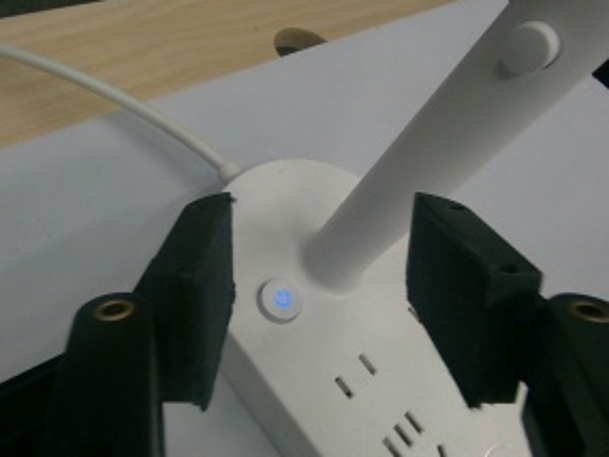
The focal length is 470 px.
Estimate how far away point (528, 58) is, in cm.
8.7
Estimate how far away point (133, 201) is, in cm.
19.9
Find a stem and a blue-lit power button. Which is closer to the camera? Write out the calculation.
Stem: at (383, 210), depth: about 13.5 cm
Blue-lit power button: at (283, 300), depth: about 16.2 cm
Depths: 13.5 < 16.2
Closer: stem
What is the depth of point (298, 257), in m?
0.175
